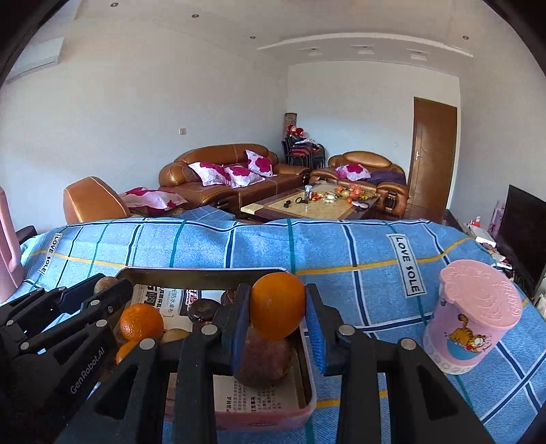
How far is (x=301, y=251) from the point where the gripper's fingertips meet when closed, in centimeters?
13.5

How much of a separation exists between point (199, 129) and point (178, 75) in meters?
0.856

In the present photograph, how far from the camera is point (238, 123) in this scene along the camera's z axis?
3.018 metres

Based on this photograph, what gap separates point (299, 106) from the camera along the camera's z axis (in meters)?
3.787

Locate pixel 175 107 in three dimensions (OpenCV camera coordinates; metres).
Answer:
(-1.247, -1.609, 2.059)

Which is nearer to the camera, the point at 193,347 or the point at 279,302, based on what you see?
the point at 193,347

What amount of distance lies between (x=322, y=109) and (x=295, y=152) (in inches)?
46.13

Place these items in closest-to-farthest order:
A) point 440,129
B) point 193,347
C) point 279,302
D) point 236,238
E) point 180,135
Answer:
point 193,347 → point 279,302 → point 236,238 → point 180,135 → point 440,129

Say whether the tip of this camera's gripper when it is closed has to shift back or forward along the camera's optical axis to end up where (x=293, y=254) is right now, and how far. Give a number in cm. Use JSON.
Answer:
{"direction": "forward", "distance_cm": 13.0}

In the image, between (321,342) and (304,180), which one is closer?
(321,342)

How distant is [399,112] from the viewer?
287.2 cm

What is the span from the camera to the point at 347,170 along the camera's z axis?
305.3 centimetres

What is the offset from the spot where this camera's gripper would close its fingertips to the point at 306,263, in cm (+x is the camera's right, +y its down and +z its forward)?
(3.7, -0.2, 12.2)

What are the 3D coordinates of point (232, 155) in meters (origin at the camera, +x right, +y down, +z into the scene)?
(-0.591, -1.113, 2.747)

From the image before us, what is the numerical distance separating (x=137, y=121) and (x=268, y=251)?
248.7cm

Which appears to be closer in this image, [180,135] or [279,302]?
[279,302]

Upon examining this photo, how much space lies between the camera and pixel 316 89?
348.5 centimetres

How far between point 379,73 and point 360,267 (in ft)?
14.472

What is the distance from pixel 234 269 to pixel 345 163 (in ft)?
11.913

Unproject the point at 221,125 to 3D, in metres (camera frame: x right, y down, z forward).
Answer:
(-0.803, -1.640, 2.751)

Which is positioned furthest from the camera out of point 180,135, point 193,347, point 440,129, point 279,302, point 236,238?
point 440,129

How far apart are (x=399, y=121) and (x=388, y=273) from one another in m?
4.065

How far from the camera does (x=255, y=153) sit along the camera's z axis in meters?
3.018

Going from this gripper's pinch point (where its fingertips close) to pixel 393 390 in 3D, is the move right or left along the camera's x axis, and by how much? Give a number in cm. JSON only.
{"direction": "right", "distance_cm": 4.1}

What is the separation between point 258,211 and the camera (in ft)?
4.837

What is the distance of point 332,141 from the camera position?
12.277 ft

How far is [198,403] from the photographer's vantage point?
0.041 meters
